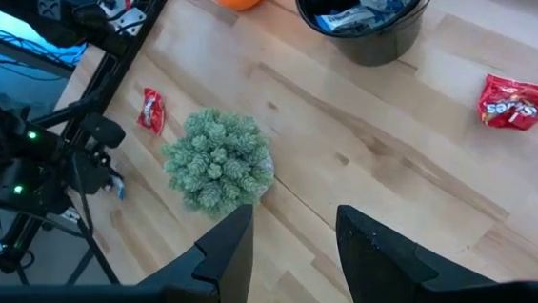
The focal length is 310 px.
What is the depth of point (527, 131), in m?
0.331
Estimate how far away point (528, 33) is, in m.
0.341
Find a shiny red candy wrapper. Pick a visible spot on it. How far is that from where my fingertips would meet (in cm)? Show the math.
Where the fingertips would meet: at (303, 222), depth ≈ 10.9 cm
Shiny red candy wrapper: at (517, 103), depth ≈ 32.4 cm
Forward = object depth - fingertip depth = 32.4 - 10.9 = 21.5 cm
Right of the fingertips ≈ 24.8 cm
Down from the fingertips ≈ -8.8 cm
Total distance = sqrt(forward^2 + right^2 + down^2) = sqrt(21.5^2 + 24.8^2 + (-8.8)^2) = 34.0 cm
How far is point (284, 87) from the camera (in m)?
0.483
